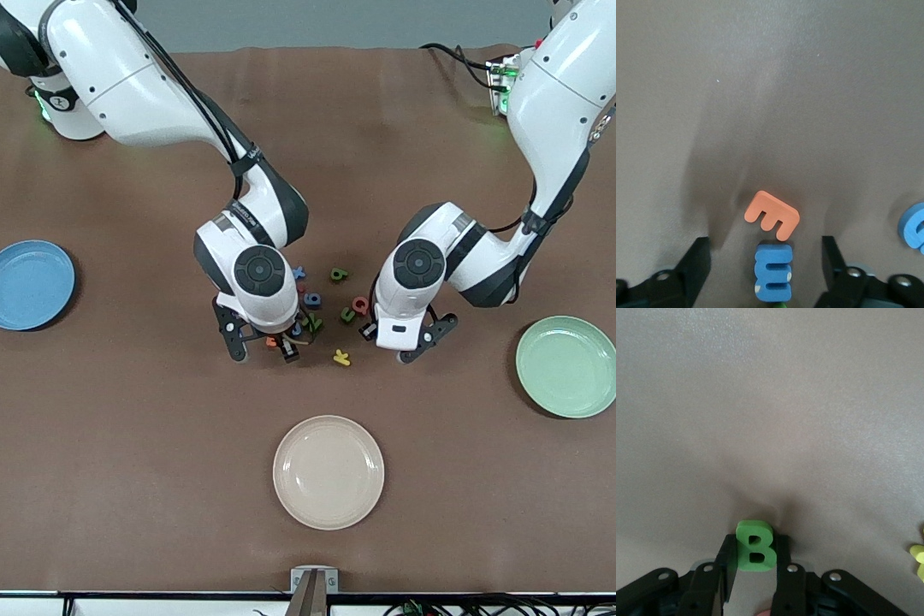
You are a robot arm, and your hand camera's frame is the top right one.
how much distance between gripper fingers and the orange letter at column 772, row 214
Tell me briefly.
27 millimetres from the fingertips.
